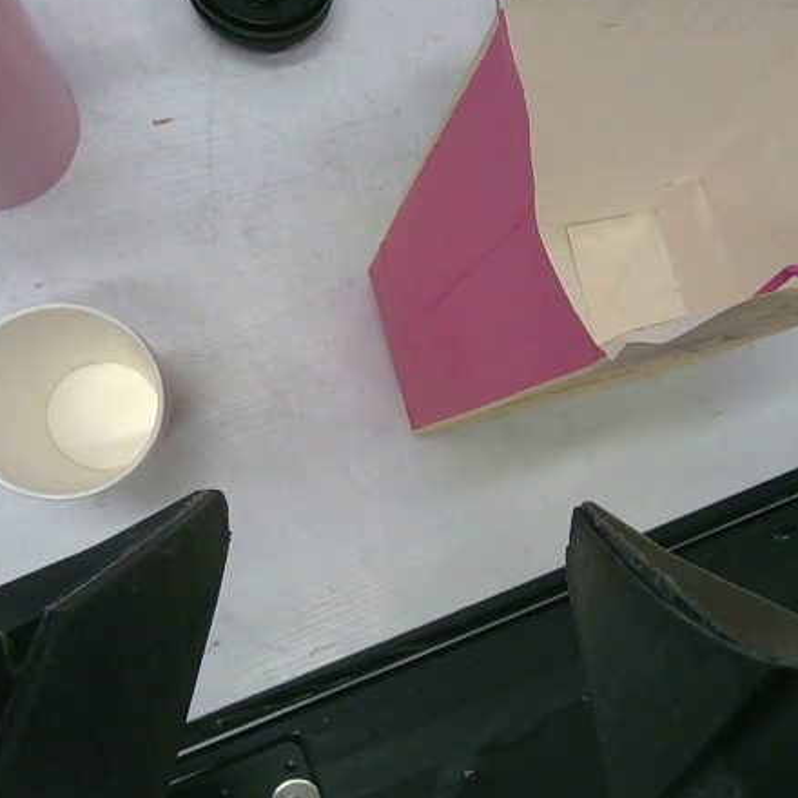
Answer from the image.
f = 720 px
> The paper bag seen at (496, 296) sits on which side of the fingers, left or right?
right
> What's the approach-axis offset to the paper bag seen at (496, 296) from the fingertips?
11.1 centimetres
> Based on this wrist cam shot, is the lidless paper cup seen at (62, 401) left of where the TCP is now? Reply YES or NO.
YES
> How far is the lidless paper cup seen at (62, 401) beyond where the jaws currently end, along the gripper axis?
17.5 centimetres
